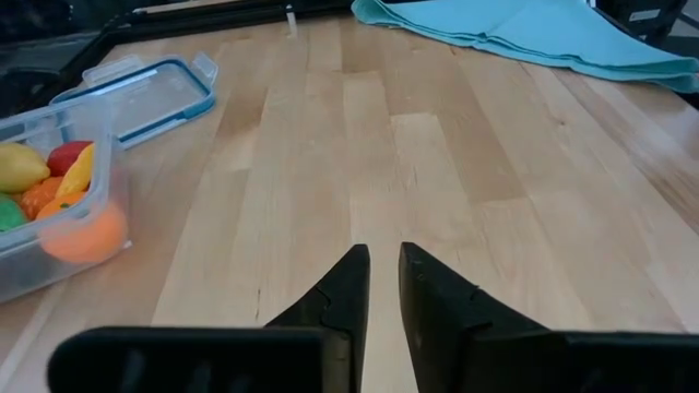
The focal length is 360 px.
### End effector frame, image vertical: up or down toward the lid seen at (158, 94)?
Nudge it up.

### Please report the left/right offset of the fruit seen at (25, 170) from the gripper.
Roughly 27.7 centimetres left for the fruit seen at (25, 170).

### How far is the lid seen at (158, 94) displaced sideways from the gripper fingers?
It's 25.6 centimetres left.

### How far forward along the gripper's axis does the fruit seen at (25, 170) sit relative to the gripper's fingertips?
Looks like 17.8 centimetres.

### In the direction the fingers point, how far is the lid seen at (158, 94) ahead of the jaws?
Close to 36.4 centimetres.

